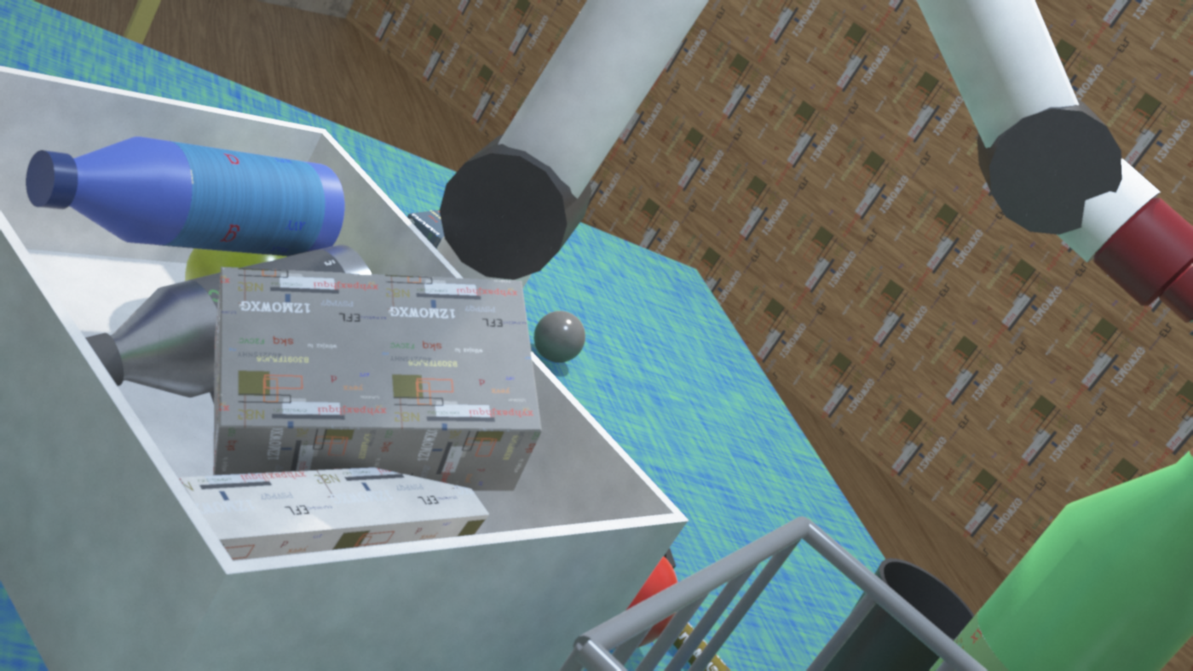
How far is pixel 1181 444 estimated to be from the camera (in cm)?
360.3

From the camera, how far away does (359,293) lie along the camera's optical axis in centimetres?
69.2

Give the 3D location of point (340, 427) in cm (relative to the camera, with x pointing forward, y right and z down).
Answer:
(64.7, -12.1, 4.4)

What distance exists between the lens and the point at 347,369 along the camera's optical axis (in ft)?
2.183

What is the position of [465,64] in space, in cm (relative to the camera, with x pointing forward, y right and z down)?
(476.7, -45.4, -94.3)

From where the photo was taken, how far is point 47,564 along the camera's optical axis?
598 millimetres

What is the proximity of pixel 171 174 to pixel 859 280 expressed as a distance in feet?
11.342

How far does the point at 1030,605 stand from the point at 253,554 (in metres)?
0.395

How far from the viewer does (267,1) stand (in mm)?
4713

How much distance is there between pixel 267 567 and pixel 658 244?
12.805 feet

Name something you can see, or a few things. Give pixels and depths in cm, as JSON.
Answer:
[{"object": "ball", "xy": [559, 336], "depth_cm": 110.7}, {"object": "box", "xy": [373, 376], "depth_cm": 66.7}]

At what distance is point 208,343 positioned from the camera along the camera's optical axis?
2.437ft

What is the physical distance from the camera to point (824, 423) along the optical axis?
4114 mm

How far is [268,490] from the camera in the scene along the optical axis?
624 mm

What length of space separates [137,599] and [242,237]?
0.287m

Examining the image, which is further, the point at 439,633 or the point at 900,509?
the point at 900,509

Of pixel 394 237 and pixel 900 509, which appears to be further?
pixel 900 509
